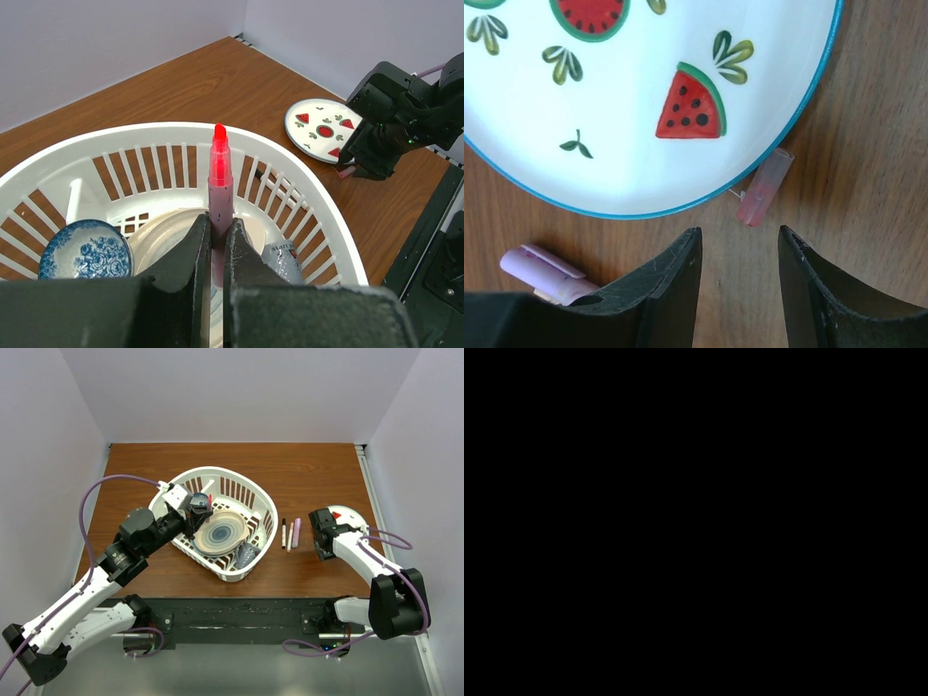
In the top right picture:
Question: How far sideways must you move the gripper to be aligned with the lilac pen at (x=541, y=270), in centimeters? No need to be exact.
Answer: That's 11cm left.

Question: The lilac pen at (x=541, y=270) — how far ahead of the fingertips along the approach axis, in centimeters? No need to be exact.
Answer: I'd say 1cm.

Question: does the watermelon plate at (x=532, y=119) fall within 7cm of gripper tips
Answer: No.

